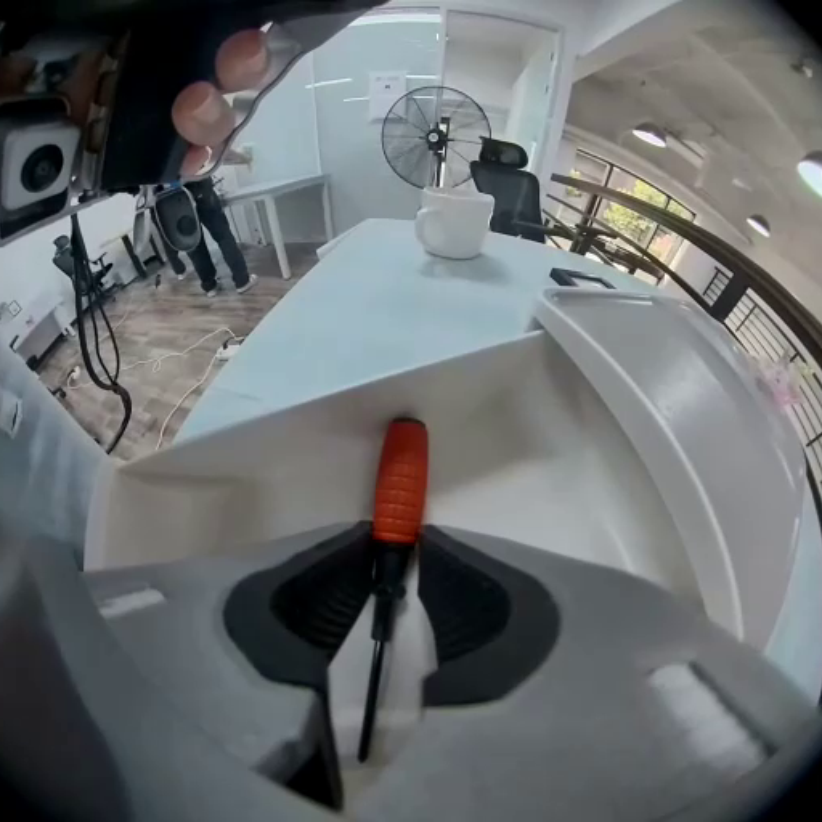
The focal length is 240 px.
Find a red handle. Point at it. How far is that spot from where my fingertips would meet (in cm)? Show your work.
Where the fingertips would meet: at (377, 518), depth ~ 10.7 cm
Red handle: at (400, 492), depth ~ 10.9 cm
Ahead = object depth - fingertip depth = 10.9 - 10.7 = 0.2 cm
Right of the fingertips ~ 1.1 cm
Down from the fingertips ~ -1.2 cm
Distance = sqrt(ahead**2 + right**2 + down**2) = sqrt(0.2**2 + 1.1**2 + (-1.2)**2) = 1.6 cm
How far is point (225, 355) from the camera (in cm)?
121.4
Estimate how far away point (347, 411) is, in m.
0.106
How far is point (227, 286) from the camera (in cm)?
178.2
